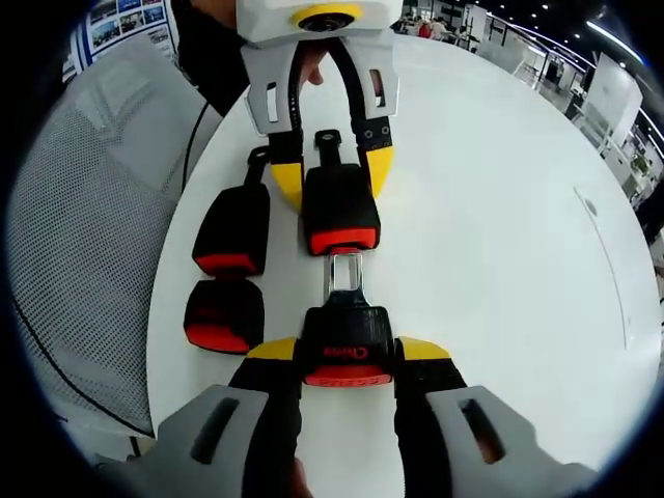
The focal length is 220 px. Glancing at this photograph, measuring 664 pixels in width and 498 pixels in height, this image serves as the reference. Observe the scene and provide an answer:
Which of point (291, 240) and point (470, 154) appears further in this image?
point (470, 154)

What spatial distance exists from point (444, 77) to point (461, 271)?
0.488 meters

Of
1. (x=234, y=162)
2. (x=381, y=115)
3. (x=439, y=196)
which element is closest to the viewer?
(x=381, y=115)

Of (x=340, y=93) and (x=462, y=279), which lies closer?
(x=462, y=279)

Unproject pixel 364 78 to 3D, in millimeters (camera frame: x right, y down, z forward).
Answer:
(16, -108, 108)

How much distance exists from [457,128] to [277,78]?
0.282m

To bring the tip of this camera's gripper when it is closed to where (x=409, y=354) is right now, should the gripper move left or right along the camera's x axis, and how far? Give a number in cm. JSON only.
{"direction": "right", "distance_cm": 2.9}

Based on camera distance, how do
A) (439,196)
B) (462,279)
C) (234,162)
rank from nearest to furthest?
(462,279) < (439,196) < (234,162)

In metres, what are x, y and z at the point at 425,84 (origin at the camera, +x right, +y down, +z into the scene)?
(0.182, -0.347, 0.340)

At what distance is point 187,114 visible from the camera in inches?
8.84

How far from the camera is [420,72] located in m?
0.378

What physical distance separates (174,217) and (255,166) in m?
0.107

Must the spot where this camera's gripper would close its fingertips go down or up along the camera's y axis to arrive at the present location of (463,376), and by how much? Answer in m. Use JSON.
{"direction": "down", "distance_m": 0.025}

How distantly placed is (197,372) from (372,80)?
0.238 metres

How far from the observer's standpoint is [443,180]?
204 millimetres

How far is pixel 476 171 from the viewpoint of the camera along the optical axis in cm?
21.4

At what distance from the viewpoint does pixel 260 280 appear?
154 millimetres

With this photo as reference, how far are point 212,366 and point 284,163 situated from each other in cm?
15.4

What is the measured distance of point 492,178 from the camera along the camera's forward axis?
20.9cm

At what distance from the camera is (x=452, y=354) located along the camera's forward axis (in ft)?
0.405

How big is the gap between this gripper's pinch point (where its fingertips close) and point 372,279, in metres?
0.053

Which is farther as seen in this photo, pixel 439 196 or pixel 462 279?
pixel 439 196

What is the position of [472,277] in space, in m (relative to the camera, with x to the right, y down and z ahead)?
(0.106, 0.022, 0.151)

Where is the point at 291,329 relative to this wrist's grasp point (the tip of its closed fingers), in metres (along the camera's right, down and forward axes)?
(-0.036, -0.009, 0.011)

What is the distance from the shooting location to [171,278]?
154 millimetres

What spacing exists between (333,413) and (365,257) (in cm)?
11.1

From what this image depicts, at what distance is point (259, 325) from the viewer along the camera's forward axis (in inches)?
4.95
